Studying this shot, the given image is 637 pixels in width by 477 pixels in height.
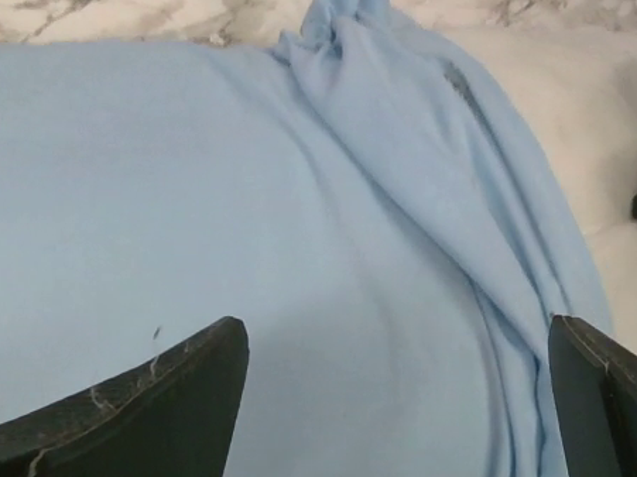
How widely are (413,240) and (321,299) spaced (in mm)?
46

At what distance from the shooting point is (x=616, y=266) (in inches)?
10.76

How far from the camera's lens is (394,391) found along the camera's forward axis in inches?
9.32

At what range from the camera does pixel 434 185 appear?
250 mm

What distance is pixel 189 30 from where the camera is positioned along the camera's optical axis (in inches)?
19.48

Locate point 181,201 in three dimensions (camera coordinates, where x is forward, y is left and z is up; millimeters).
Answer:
(255, 52, 15)

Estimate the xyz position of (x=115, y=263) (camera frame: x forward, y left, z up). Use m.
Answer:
(0.246, 0.074, -0.009)

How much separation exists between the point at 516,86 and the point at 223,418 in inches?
8.93

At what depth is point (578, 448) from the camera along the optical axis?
0.374 feet

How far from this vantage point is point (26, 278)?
242 mm

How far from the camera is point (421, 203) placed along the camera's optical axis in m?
0.249

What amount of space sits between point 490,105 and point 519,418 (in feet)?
0.453

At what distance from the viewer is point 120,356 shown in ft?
0.775

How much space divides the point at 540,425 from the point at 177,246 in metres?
0.165

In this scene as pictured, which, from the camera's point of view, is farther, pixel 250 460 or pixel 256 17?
pixel 256 17

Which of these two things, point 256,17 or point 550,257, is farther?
point 256,17

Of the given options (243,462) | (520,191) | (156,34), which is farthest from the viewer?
(156,34)

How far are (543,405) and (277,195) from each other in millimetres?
141

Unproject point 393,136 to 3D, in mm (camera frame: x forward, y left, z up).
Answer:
(257, -32, 43)

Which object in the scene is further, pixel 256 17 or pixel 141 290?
pixel 256 17

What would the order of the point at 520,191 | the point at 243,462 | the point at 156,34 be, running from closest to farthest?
the point at 243,462 < the point at 520,191 < the point at 156,34

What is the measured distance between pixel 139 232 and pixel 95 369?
5.3 centimetres

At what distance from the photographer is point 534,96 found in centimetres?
29.2
